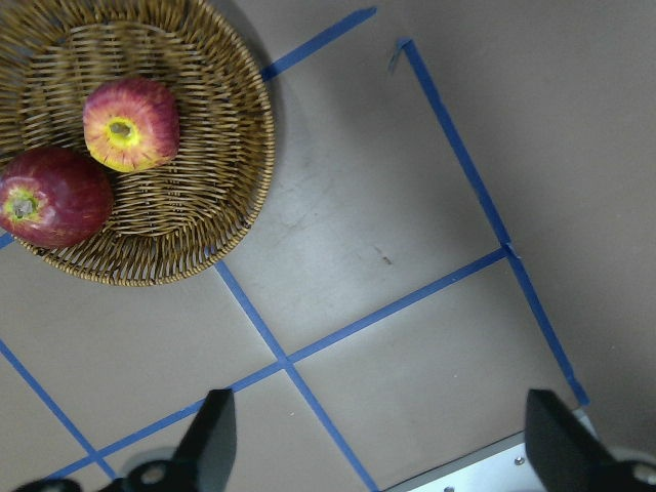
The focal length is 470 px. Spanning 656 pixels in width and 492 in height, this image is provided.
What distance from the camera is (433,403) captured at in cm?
47.5

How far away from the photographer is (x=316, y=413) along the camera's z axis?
1.567 ft

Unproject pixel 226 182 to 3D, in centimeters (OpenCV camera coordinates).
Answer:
(-9.1, -5.3, 40.6)

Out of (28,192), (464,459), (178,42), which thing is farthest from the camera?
(464,459)

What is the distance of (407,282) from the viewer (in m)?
0.438

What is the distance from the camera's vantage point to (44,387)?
46.7 centimetres

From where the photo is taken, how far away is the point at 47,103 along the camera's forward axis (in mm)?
387

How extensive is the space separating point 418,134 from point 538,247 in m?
0.151

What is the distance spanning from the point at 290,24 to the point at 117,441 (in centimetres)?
43.4

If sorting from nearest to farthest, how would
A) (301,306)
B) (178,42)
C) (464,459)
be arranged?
(178,42) < (301,306) < (464,459)

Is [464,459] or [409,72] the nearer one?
[409,72]

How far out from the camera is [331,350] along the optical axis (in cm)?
45.7

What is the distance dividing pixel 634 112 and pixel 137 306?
470 mm

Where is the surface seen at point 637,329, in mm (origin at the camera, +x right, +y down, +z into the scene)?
(292, 81, 453)

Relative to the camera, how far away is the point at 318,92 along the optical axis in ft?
1.281

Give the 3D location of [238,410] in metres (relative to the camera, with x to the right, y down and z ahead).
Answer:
(-0.095, 0.166, 0.476)

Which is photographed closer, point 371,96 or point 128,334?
point 371,96

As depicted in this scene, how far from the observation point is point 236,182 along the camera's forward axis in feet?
1.318

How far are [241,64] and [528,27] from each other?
22.9cm

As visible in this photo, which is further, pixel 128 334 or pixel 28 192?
pixel 128 334

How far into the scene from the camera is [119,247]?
0.417 metres

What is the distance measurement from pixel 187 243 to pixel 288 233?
0.089 metres
